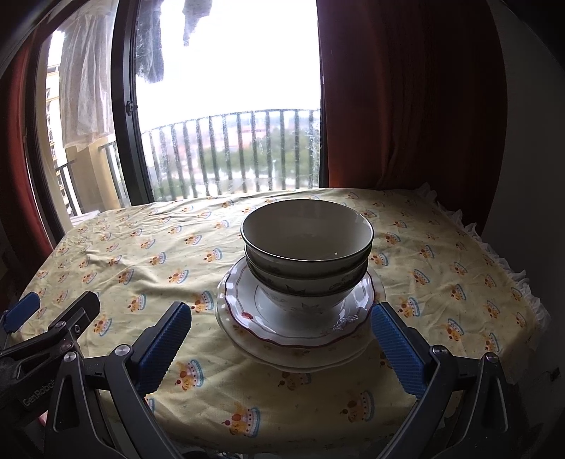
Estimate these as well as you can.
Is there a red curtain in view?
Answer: Yes
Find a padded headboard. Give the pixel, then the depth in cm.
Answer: I can't answer that: there isn't a padded headboard in the photo.
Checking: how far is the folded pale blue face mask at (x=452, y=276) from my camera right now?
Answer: This photo doesn't show any folded pale blue face mask.
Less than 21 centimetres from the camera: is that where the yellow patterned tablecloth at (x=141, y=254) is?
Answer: No
